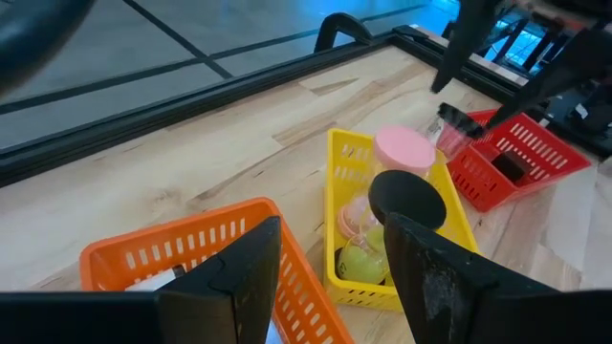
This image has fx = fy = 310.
- TCP lateral offset to the yellow basket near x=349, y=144 (millimetres): right 28
